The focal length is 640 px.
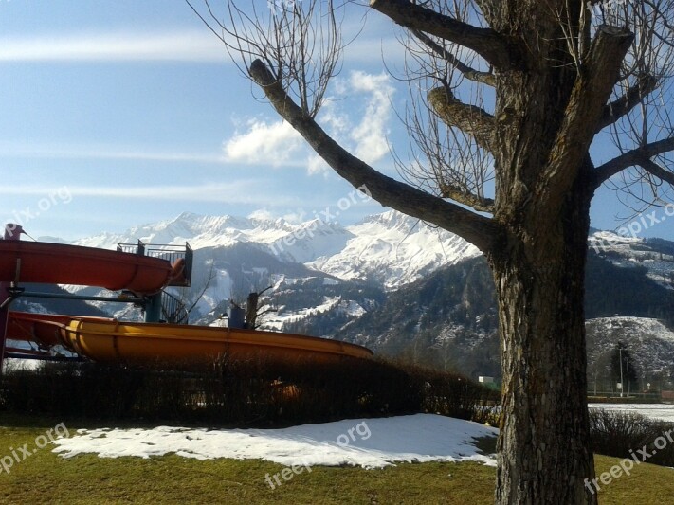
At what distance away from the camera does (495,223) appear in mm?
4521

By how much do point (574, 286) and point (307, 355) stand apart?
24.7ft

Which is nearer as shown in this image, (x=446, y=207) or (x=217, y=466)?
(x=446, y=207)

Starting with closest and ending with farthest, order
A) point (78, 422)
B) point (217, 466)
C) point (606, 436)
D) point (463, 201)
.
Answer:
1. point (463, 201)
2. point (217, 466)
3. point (78, 422)
4. point (606, 436)

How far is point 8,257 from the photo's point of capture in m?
12.0

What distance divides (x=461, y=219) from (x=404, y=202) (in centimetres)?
42

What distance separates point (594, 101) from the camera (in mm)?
4031

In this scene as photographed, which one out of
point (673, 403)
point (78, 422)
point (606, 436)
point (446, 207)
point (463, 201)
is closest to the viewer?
point (446, 207)

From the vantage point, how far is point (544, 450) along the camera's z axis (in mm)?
4171

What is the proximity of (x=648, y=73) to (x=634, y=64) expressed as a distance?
0.49 feet

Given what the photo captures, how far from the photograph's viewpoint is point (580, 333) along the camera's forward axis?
4.36m

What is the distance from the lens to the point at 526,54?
15.3 feet

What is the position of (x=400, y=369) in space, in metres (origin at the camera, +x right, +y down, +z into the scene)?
(1.23, 2.26, 12.47)

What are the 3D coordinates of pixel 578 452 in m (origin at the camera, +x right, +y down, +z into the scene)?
(1.59, 1.32, 4.22)

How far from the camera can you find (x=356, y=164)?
462 cm

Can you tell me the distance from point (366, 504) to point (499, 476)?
10.4 ft

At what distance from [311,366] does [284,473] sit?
2.84 meters

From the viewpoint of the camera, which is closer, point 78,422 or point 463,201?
point 463,201

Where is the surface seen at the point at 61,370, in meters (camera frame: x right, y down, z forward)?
(-4.32, 1.86, 10.12)

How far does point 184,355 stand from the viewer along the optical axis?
36.0 ft

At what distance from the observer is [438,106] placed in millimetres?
6081

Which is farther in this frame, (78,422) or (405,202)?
(78,422)

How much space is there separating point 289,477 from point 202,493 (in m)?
1.12
